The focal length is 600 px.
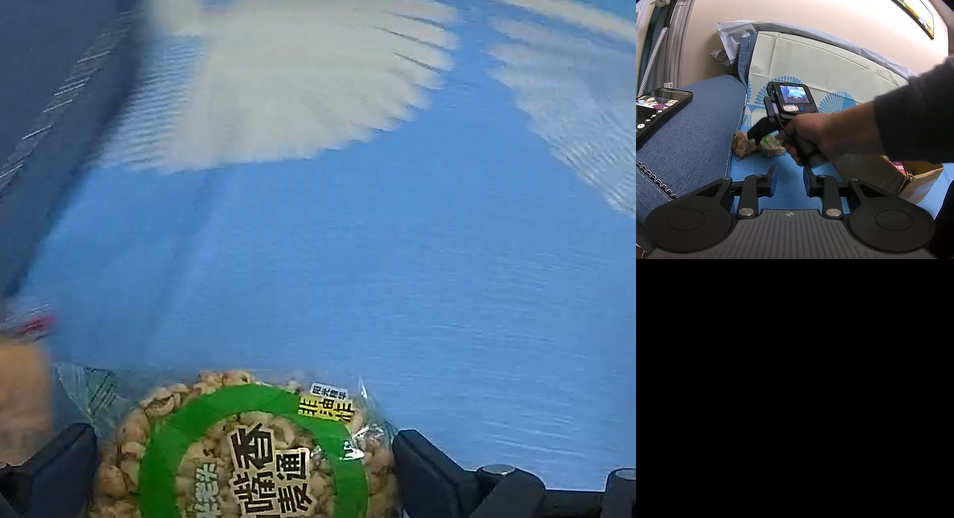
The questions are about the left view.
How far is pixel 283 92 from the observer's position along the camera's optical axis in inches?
11.05

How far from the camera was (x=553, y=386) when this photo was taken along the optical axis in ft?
0.626

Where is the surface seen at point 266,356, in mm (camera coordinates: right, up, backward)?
(-16, -31, -189)

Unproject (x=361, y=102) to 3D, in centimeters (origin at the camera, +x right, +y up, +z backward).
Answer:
(2.2, 7.5, -28.2)

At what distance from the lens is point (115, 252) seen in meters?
0.215

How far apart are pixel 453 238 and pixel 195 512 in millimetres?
154

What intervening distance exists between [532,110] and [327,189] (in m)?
0.126

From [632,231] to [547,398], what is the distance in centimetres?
10.4

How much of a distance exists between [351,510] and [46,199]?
190 mm

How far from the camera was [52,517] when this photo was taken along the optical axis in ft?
0.306

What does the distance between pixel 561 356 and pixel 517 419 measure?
3.3 cm

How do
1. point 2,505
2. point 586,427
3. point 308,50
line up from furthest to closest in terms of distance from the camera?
point 308,50, point 586,427, point 2,505

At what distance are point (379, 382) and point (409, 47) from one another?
7.70 inches

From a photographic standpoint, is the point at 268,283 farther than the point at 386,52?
No

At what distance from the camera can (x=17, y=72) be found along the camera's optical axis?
0.202m

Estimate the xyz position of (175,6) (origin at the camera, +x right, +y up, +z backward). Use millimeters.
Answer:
(-79, 147, -319)

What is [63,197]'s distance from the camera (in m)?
0.238

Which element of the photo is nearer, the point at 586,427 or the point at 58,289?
the point at 586,427

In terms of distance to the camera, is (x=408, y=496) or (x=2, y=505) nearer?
(x=2, y=505)

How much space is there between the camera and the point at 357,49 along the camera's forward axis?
303mm

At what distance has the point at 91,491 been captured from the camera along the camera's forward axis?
0.110 m

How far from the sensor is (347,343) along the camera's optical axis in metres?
0.195

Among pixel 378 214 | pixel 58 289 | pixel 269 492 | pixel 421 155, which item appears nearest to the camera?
pixel 269 492
